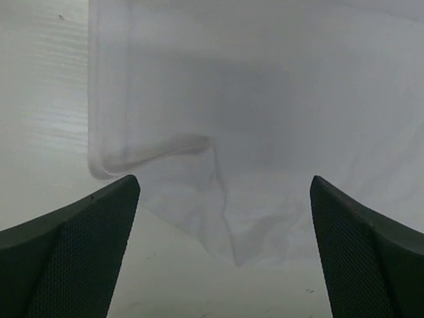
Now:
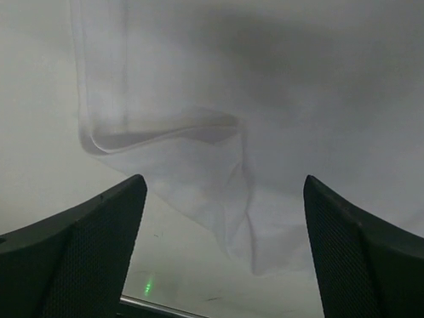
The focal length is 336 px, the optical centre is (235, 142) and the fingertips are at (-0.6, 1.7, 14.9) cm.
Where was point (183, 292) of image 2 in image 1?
out of view
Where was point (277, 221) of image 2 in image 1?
[247, 216]
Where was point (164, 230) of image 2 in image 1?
[156, 251]
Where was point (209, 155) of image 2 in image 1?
[192, 166]
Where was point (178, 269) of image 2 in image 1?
[168, 292]
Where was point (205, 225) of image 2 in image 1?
[191, 232]
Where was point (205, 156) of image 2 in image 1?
[190, 166]
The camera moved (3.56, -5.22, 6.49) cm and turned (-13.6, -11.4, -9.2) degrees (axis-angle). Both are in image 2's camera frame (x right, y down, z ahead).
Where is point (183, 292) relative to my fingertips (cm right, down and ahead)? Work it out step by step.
Match in image 1: out of view, so can't triangulate
Depth by eye ≈ 29.9 cm
Right of the camera ≈ -4.7 cm
Down from the camera ≈ 13.5 cm
Offset = (right, down, depth) − fingertips = (-4.7, 13.5, 29.9) − (-0.6, 1.7, 14.9) = (-4.1, 11.8, 15.0) cm
Is that point where the fingertips would close? no
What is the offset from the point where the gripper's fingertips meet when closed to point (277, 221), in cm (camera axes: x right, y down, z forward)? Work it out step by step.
Match in image 1: (247, 216)
Lens distortion: small
Corrected for the turn = (247, 216) rotated by (13.6, 11.4, 9.2) degrees = (308, 142)
Shift in y = 142 − 221 = -79 px
Pixels from centre = 142 − 142 = 0 px
Depth = (focal length × move down − pixels from centre × move ahead) ÷ shift = (336 × (-5.22) − 0 × 6.49) ÷ (-79) = (-1753.92 − 0) ÷ (-79) = -1753.92 ÷ (-79) = 22.2 cm
Right of the camera = (x − centre x) × depth ÷ focal length = (277 − 235) × 22.2 ÷ 336 = 2.8 cm
Down from the camera = (y − centre y) × depth ÷ focal length = (221 − 142) × 22.2 ÷ 336 = 5.2 cm
Offset = (right, down, depth) − fingertips = (2.8, 5.2, 22.2) − (-0.6, 1.7, 14.9) = (3.4, 3.5, 7.3) cm
Is that point where the fingertips would close? no
